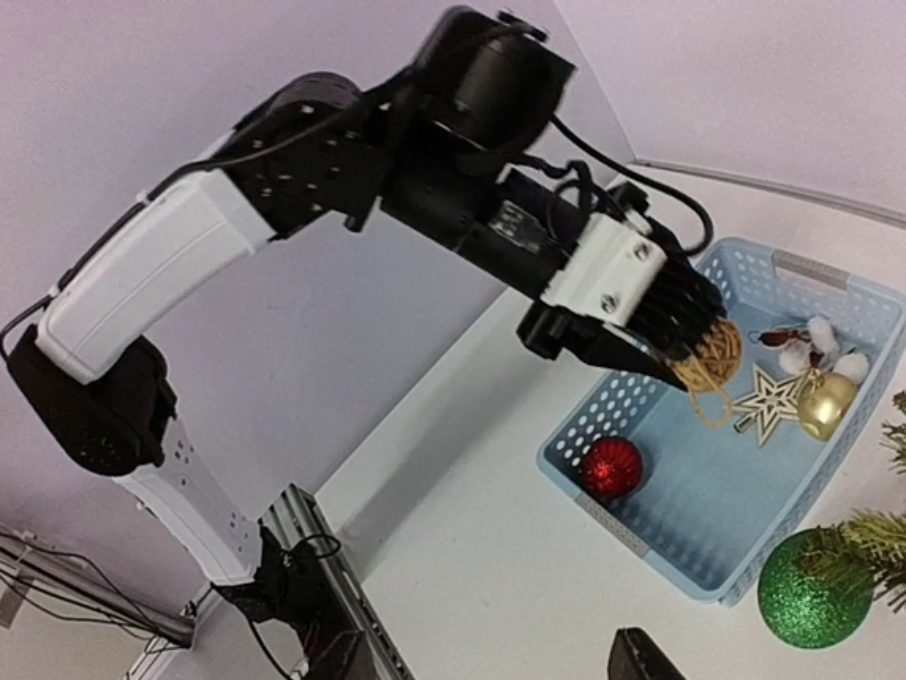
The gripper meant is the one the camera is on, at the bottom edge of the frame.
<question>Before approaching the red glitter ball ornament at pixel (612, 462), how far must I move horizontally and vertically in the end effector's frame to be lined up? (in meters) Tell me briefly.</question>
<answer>Shift 0.107 metres right and 0.181 metres down.</answer>
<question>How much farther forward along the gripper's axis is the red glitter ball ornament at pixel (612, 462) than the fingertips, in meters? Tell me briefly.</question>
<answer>0.320 metres.</answer>
